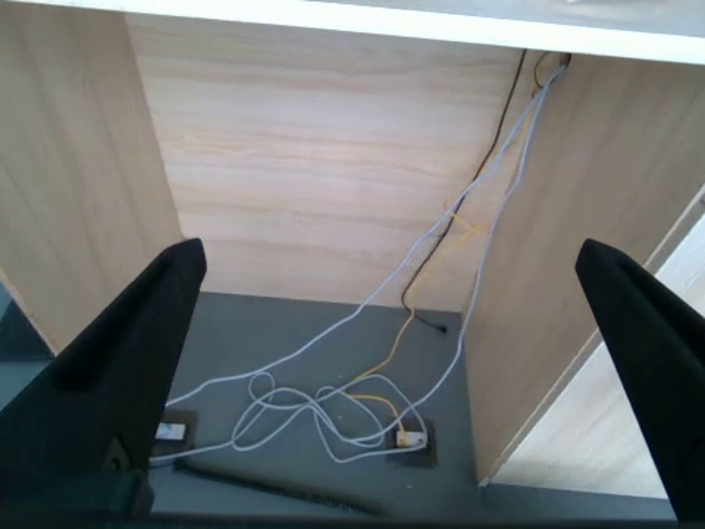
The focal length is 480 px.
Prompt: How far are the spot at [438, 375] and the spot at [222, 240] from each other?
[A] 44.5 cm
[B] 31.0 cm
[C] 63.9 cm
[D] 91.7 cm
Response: [C]

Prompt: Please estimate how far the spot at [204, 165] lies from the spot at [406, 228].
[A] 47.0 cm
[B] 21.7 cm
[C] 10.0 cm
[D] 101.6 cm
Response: [A]

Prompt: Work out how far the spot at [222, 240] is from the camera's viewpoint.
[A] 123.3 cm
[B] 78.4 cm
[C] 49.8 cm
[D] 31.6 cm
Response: [A]

